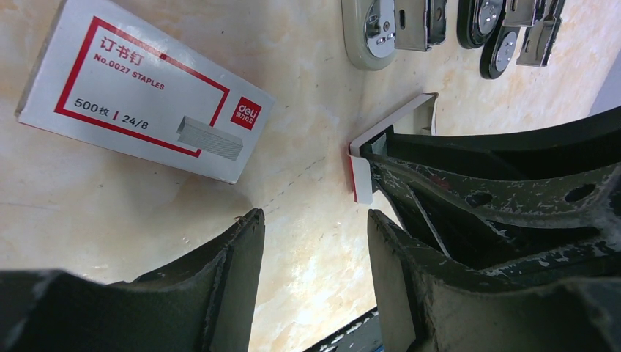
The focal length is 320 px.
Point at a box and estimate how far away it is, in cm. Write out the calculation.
Position in the image: (126, 92)
Edges: (126, 153), (173, 38)
Size in the image = sqrt((173 - 126)**2 + (153 - 38)**2) = 124 px
Physical size ~ 3.7 cm
Depth = focal length * physical size / size in the image = 320 * 3.7 / 124 = 9.5 cm
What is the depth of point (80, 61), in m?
0.08
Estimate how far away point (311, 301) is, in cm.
22.1
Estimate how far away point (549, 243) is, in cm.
9.5
